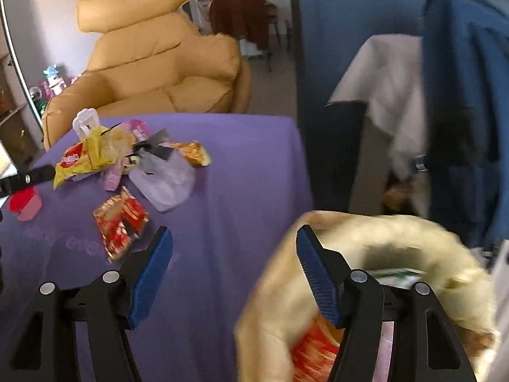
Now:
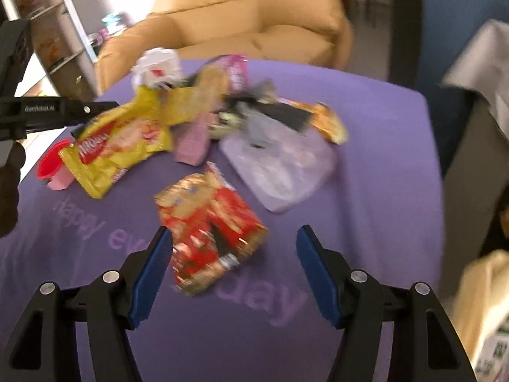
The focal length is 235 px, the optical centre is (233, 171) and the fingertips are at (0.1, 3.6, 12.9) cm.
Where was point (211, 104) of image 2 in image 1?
[124, 152]
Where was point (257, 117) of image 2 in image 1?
[149, 156]
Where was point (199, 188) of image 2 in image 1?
[118, 203]
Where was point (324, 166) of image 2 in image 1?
[191, 182]
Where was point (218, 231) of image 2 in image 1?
[126, 221]
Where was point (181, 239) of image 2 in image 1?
[108, 232]
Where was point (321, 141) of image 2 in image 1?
[187, 165]
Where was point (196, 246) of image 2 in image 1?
[116, 233]
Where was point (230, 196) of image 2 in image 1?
[132, 202]
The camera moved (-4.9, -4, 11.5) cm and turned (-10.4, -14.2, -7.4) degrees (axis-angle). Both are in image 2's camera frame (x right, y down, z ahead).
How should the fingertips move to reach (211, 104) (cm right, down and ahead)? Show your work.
Match in image 1: (124, 152)
Lens distortion: too large to triangulate
Estimated depth ≈ 22.5 cm
Right of the camera ≈ -2.2 cm
Down from the camera ≈ -6.6 cm
From the fingertips = (right, down, depth) − fingertips = (-2.2, -6.6, 22.5) − (0.1, 3.6, 12.9) = (-2.3, -10.2, 9.6) cm
If I closed now, would that point be between the fingertips? no
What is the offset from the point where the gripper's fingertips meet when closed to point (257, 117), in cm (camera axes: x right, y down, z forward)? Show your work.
Match in image 1: (149, 156)
Lens distortion: too large to triangulate
Estimated depth ≈ 18.0 cm
Right of the camera ≈ 1.8 cm
Down from the camera ≈ -4.3 cm
From the fingertips = (right, down, depth) − fingertips = (1.8, -4.3, 18.0) − (0.1, 3.6, 12.9) = (1.7, -7.9, 5.1) cm
If I closed now, would that point be between the fingertips? no
